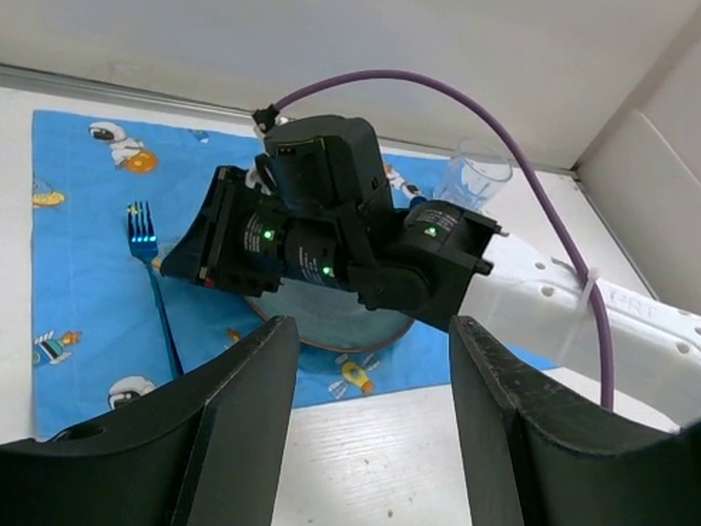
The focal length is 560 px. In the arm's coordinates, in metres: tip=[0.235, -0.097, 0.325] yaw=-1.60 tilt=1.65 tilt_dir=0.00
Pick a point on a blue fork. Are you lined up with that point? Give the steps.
Blue fork: at (141, 238)
Going straight down, the gripper lands: below the picture
Offset right in the picture ≈ -0.105 m
Offset up in the picture ≈ 0.281 m
Picture right, in the arm's axes = (cos(yaw), sin(yaw)) = (cos(-1.60), sin(-1.60)) = (-0.029, -1.000)
Picture up, in the arm's axes = (-sin(yaw), cos(yaw)) = (1.000, -0.029)
Move = offset right × picture right + offset up × picture up = -0.105 × (-0.029, -1.000) + 0.281 × (1.000, -0.029) = (0.284, 0.097) m
Goal = tip + move = (0.235, -0.097) + (0.284, 0.097) = (0.519, 0.000) m
Length of the move = √(0.284² + 0.097²) = 0.300 m
Lined up (within 0.02 m)? 0.300 ≥ 0.02, so no
